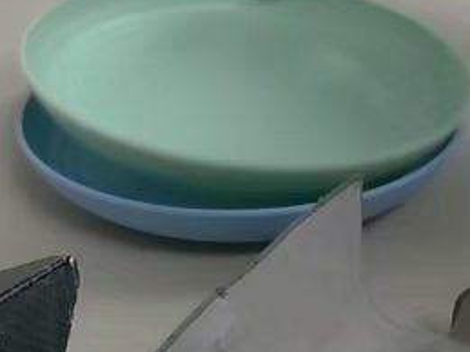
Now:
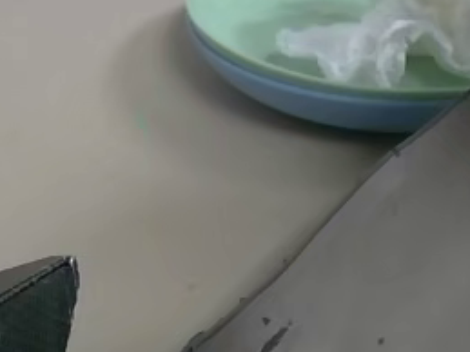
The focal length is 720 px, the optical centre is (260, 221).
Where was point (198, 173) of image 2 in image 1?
hidden
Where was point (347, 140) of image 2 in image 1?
[194, 258]
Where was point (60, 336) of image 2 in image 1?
on the gripper
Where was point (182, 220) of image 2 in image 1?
out of view
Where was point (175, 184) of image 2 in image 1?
out of view
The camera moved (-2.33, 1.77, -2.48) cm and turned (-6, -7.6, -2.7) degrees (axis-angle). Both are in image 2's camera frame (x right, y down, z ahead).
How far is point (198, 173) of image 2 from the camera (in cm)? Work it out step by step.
Match in image 1: hidden, so can't triangulate
Depth by eye: about 27.7 cm
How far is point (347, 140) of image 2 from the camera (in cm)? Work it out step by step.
Match in image 1: (194, 258)
Lens distortion: small
Corrected for the turn = (194, 258) rotated by (6, 7.6, 2.7) degrees = (290, 182)
Parallax in x = 290 - 347 = -57 px
Pixels from centre = 290 - 260 = 30 px
Depth = (focal length * move right - pixels from centre * move ahead) / parallax = (720 * (-2.33) - 30 * (-2.48)) / (-57) = (-1677.6 - (-74.4)) / (-57) = -1603.2 / (-57) = 28.1 cm
